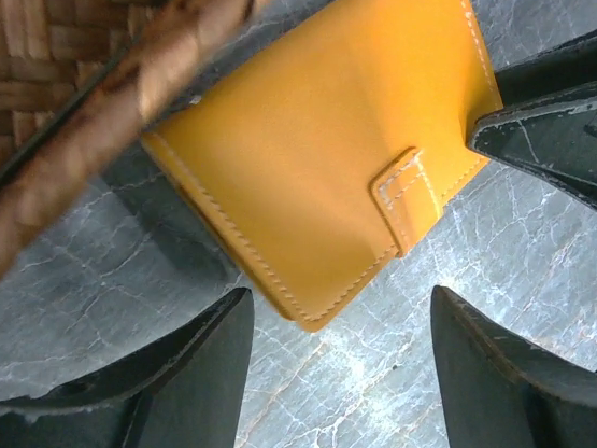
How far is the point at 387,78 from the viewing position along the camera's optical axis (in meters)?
0.133

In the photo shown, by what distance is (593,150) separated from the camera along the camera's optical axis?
0.445 feet

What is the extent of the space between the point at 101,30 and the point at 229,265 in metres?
0.075

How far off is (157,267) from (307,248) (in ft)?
0.153

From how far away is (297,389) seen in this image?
18.3 cm

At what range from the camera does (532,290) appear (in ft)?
0.774

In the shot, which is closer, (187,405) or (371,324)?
(187,405)

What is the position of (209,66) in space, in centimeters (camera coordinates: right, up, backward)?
(-2.5, 4.4, -13.4)

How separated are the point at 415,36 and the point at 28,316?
134mm

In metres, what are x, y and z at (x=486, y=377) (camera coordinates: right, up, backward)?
(0.033, -0.027, -0.078)

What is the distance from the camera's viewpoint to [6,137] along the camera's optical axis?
0.387 feet

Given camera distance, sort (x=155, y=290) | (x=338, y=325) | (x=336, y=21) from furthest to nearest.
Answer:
(x=338, y=325) > (x=155, y=290) > (x=336, y=21)

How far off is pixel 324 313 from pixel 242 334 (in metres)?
0.026

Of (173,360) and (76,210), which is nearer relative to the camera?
(173,360)

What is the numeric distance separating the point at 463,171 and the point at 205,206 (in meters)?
0.087

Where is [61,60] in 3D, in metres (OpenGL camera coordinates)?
(-0.056, 0.039, -0.118)

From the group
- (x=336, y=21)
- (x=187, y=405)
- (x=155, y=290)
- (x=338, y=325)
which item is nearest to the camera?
(x=187, y=405)

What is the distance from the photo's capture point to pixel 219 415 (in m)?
0.108

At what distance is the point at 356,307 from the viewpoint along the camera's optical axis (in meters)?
0.185

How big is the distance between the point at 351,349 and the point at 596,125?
12.1 cm

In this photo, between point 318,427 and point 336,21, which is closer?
point 336,21

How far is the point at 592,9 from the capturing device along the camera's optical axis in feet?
0.636

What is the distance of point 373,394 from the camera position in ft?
0.669
